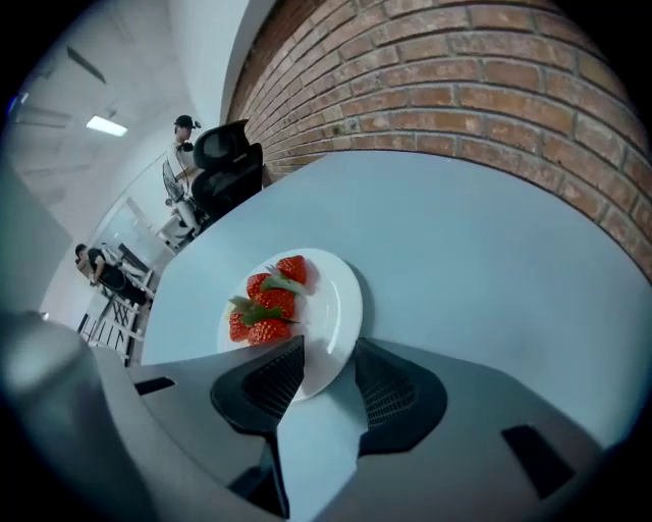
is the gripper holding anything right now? no, the jaws look empty
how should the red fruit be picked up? gently, with a light squeeze so it doesn't bruise
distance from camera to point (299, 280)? I'd estimate 14.5 cm.
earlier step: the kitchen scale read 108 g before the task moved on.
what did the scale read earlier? the scale read 108 g.
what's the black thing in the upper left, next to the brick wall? an office chair
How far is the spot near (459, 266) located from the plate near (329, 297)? Looks like 12.8 cm.
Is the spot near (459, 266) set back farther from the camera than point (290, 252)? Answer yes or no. no
